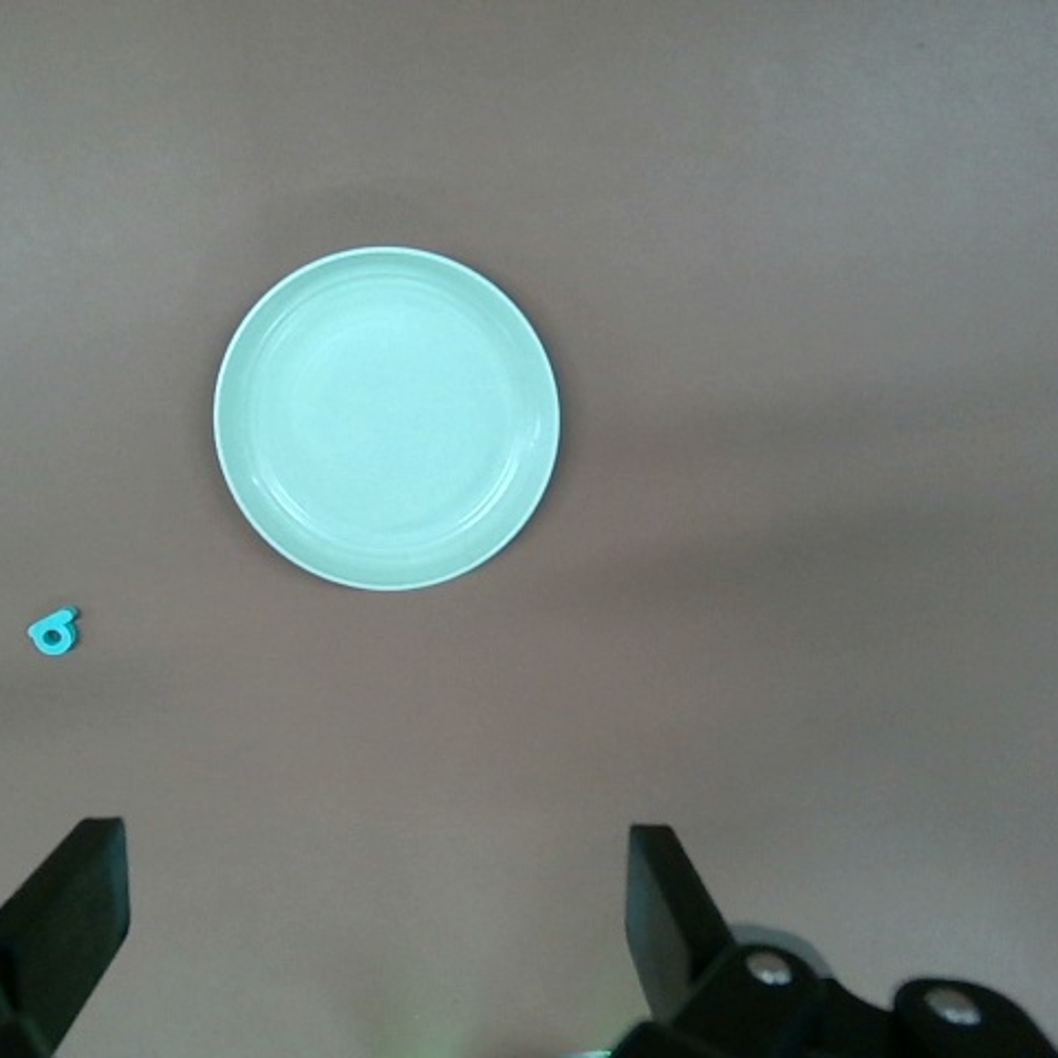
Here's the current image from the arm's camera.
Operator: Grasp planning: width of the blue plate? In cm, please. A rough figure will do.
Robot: 20 centimeters
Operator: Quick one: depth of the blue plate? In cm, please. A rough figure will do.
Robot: 51 centimeters
